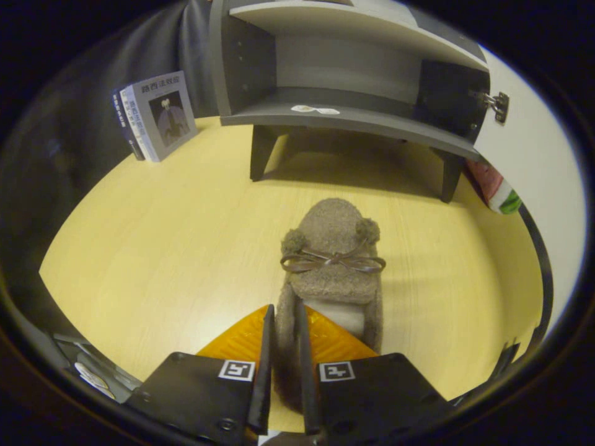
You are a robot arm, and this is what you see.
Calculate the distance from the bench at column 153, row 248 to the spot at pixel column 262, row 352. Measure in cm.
My estimate is 22.7cm.
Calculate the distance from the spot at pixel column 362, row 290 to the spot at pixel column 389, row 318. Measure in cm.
My estimate is 9.8cm.
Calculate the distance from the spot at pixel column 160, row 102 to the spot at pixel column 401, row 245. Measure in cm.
My estimate is 55.0cm.
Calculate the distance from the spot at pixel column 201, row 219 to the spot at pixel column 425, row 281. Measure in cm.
My estimate is 30.4cm.
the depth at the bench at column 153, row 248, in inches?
Maybe 8.7in.
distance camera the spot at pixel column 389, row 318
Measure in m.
It's about 0.179m away.
